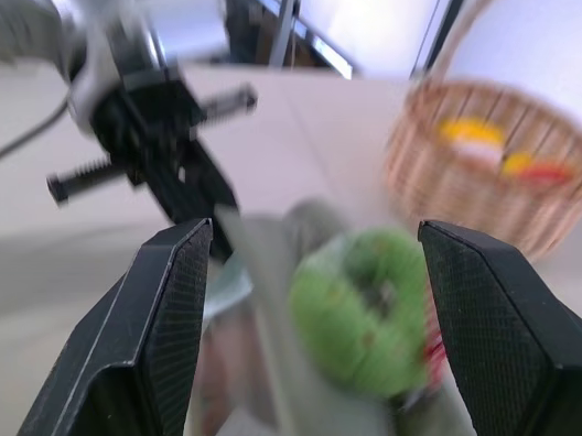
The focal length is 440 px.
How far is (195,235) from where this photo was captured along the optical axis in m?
0.086

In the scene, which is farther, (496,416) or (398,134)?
(398,134)

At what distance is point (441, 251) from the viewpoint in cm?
9.5

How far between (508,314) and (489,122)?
573 millimetres

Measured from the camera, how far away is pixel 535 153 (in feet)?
1.743

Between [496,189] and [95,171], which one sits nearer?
[95,171]

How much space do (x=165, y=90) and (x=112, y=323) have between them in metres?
0.171

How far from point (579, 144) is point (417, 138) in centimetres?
19.8

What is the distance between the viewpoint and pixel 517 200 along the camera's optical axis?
40.8 cm

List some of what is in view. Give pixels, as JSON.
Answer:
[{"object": "green plush keychain", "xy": [359, 313]}]

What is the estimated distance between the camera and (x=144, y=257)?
0.251 feet

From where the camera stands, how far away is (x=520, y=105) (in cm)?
54.3

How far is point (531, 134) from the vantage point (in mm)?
534

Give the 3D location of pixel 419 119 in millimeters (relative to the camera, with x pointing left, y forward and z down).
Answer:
(-132, 448, -102)

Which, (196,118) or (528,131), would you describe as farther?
(528,131)

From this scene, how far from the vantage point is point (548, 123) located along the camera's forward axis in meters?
0.520

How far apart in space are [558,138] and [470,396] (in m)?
0.531

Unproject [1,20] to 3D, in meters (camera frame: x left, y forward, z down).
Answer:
(0.147, 0.211, -0.101)
